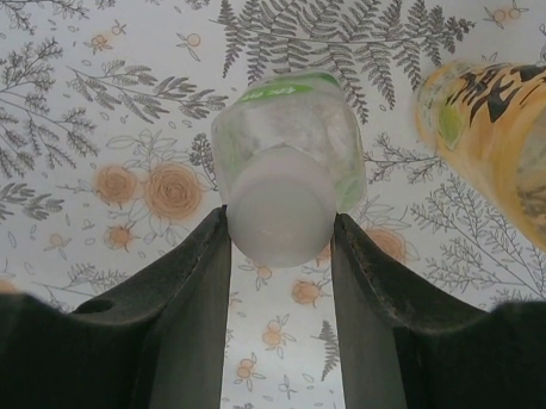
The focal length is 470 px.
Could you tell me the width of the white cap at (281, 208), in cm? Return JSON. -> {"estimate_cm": 3.1}
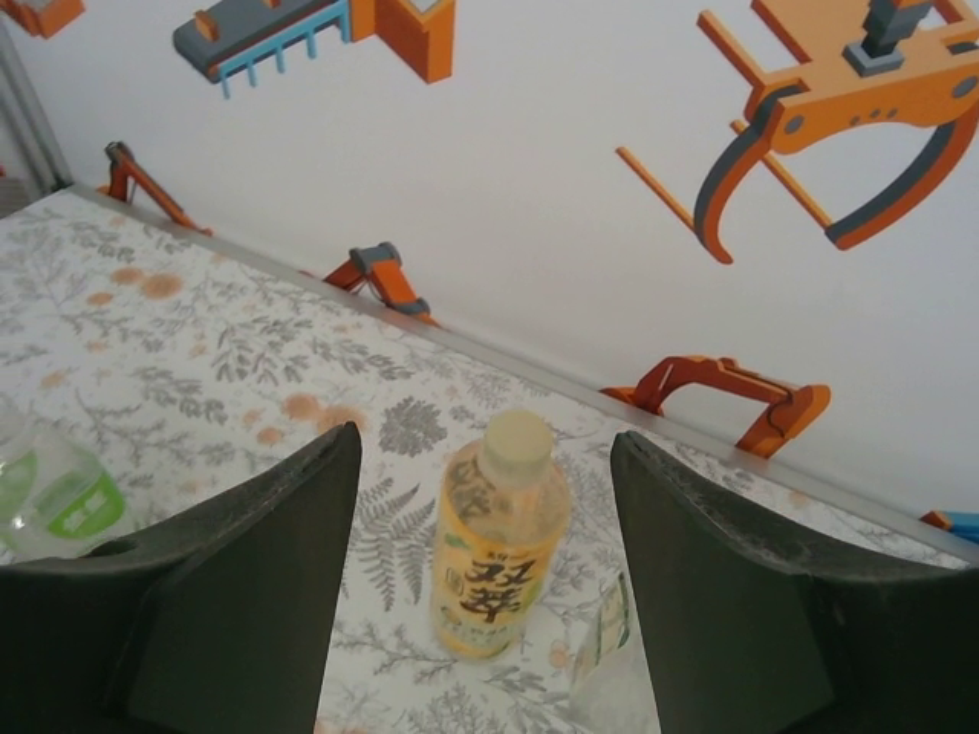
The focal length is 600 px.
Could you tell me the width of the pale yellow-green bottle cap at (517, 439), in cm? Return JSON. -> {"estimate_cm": 3.0}
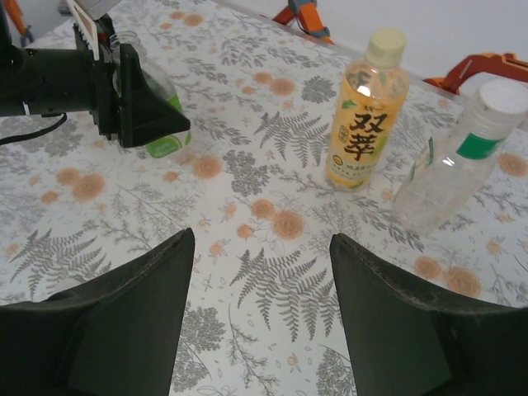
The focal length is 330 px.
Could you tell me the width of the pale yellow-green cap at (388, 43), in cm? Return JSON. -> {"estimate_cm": 2.9}
